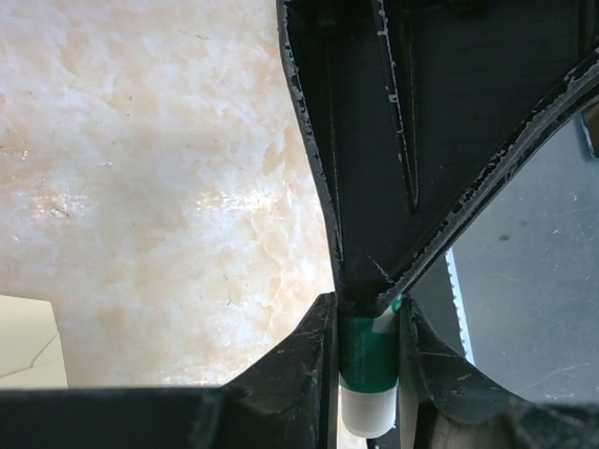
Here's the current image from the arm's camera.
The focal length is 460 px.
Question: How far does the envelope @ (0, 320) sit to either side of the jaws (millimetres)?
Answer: left: 203

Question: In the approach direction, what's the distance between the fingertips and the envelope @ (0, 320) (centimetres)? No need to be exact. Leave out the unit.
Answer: 5

